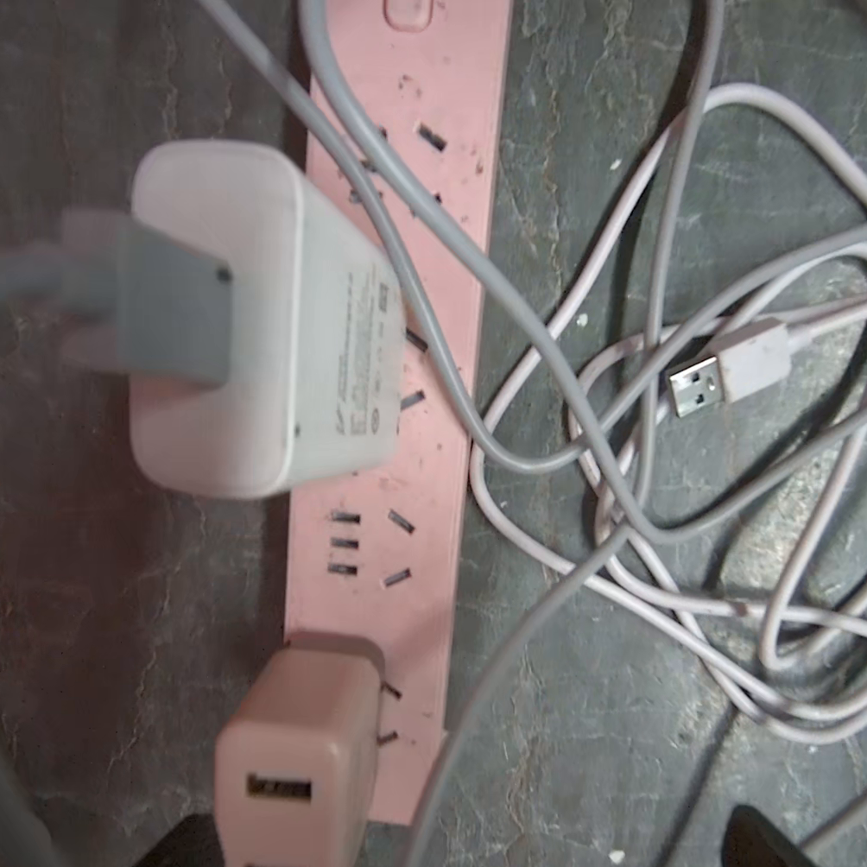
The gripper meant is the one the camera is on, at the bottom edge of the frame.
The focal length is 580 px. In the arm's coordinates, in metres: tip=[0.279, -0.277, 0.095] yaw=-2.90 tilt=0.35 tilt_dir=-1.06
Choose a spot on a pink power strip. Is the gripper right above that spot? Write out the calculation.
Pink power strip: at (420, 47)
Going straight down, the gripper lands at: (495, 647)
Gap right in the picture ≈ -0.016 m
Gap up in the picture ≈ 0.142 m
Picture right, in the arm's axes = (cos(yaw), sin(yaw)) = (cos(-2.90), sin(-2.90)) = (-0.971, -0.239)
Picture up, in the arm's axes = (-sin(yaw), cos(yaw)) = (0.239, -0.971)
Move = gap right × picture right + gap up × picture up = -0.016 × (-0.971, -0.239) + 0.142 × (0.239, -0.971) = (0.049, -0.134) m
New position = tip + move = (0.279, -0.277) + (0.049, -0.134) = (0.328, -0.411) m
Distance to move = √(0.049² + (-0.134)²) = 0.143 m
Lined up (within 0.02 m)? 0.143 ≥ 0.02, so no
